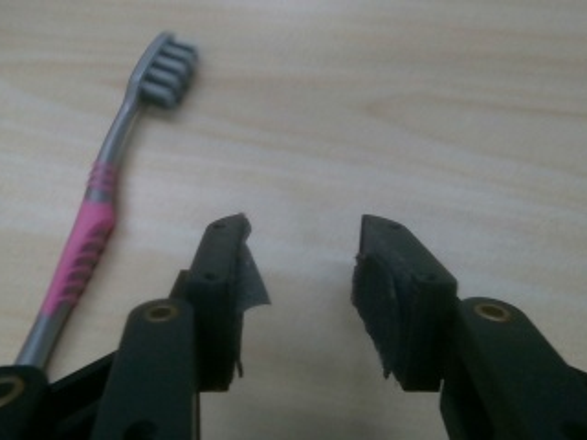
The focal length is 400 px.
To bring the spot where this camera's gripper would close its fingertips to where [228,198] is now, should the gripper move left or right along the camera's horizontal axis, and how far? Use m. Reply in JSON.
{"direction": "left", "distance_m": 0.023}

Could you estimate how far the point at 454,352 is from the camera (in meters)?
0.070

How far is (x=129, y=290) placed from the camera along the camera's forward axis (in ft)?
0.415

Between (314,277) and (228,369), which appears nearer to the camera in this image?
(228,369)

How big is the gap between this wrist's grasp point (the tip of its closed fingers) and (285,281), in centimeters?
1.9

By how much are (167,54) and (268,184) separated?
0.200 ft

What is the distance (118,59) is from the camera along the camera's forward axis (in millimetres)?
149

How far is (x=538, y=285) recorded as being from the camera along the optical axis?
0.125 meters

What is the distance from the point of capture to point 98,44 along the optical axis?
15.2cm

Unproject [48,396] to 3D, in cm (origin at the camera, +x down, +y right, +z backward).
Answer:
(2.5, -3.4, -5.3)

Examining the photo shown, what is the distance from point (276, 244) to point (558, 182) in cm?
9.3

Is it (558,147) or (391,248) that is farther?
(558,147)

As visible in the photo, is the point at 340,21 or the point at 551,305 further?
the point at 340,21

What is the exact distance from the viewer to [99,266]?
0.129m

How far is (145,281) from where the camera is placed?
127 mm

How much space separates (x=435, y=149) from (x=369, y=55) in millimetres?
42

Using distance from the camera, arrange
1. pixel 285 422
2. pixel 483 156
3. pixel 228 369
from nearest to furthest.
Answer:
pixel 228 369 → pixel 285 422 → pixel 483 156

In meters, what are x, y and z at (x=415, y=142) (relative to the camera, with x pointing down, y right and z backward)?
(-0.026, 0.041, -0.138)

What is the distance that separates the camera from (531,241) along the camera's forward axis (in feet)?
0.422

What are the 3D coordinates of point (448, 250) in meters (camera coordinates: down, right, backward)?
(0.009, 0.048, -0.128)

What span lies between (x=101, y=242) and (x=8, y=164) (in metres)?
0.051

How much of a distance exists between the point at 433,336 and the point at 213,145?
0.097 meters

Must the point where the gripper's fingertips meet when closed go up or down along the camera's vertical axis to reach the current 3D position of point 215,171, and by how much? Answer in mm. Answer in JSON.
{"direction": "up", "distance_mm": 23}

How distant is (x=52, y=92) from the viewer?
14.7cm

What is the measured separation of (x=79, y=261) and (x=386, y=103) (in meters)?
0.116

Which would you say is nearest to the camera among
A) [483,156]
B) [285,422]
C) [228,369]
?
[228,369]

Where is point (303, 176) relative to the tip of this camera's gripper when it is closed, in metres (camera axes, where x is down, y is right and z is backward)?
(-0.021, 0.002, -0.023)
